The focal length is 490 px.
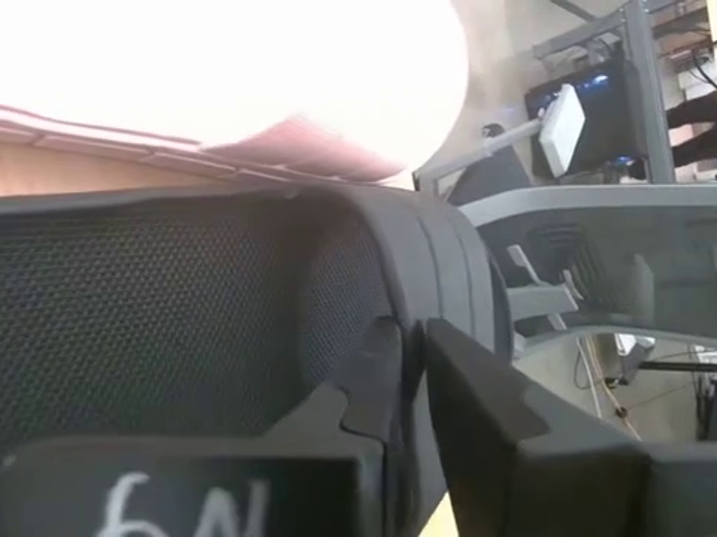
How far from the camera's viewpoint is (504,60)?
2454 millimetres

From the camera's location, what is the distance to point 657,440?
127.04 inches

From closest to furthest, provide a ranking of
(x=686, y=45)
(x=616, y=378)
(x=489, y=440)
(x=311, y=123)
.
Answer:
1. (x=489, y=440)
2. (x=311, y=123)
3. (x=686, y=45)
4. (x=616, y=378)

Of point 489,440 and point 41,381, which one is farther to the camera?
point 41,381

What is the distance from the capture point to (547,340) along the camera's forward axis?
1.285 m

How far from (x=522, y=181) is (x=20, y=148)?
47.95 inches

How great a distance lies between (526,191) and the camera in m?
1.035

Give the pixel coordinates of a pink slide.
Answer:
[329,90]

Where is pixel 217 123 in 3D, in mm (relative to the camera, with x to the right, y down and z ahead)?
(-35, -37, 122)

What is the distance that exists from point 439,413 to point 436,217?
2.69 inches

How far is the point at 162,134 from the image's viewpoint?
0.114 meters

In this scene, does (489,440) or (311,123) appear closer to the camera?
(489,440)

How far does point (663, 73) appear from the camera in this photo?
2.536 m

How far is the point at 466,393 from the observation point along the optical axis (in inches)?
2.95

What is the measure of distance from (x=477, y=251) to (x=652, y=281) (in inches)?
40.61

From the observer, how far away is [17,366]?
0.358 ft

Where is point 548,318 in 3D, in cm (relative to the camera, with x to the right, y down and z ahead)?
(47.9, 12.6, 122.3)
